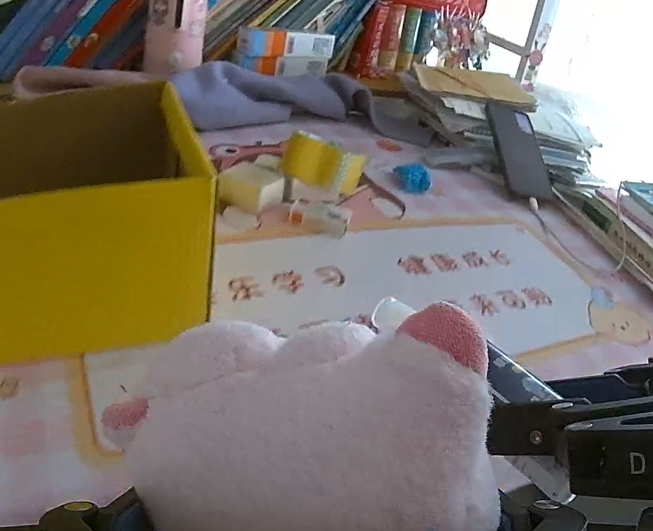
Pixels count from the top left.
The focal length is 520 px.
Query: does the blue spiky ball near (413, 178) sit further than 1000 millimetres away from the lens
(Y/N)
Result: N
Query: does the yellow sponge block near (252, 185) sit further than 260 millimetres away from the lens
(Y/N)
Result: Y
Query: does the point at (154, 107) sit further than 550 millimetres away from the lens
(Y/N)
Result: N
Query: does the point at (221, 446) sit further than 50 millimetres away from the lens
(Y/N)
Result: Y
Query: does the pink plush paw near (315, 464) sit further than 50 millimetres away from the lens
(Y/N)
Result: Y
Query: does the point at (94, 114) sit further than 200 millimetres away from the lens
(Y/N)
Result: Y
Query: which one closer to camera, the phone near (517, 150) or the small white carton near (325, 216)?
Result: the small white carton
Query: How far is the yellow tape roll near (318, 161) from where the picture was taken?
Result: ~503 millimetres
